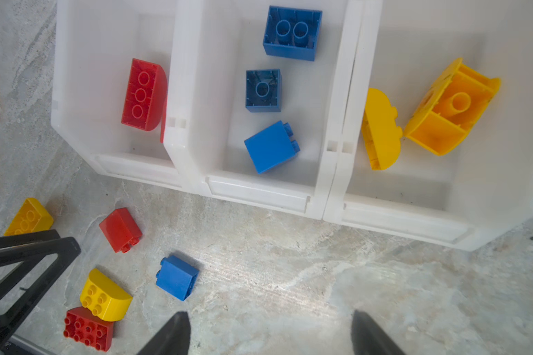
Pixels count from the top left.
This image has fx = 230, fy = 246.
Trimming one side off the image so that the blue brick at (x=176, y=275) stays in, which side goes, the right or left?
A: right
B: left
A
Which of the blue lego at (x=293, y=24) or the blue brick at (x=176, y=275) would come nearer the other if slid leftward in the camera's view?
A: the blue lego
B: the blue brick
A
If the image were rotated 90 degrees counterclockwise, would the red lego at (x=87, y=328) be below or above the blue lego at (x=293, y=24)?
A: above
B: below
B
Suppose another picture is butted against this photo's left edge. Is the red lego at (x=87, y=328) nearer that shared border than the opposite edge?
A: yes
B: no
A
